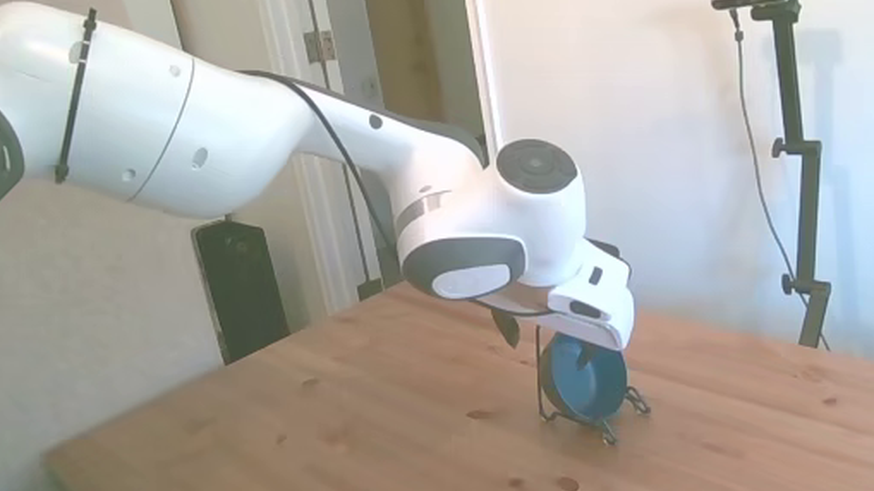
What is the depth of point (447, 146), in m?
0.64
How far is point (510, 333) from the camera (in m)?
0.81
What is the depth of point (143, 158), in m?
0.42
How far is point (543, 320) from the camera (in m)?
0.74
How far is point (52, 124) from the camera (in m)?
0.39
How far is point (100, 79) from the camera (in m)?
0.40
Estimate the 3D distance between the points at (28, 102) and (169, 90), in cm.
7.2
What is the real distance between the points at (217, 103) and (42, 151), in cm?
9.9
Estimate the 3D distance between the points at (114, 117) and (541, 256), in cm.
34.7
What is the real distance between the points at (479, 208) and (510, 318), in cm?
25.1
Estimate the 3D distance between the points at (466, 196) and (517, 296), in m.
0.14
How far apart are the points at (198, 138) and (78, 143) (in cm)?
6.4
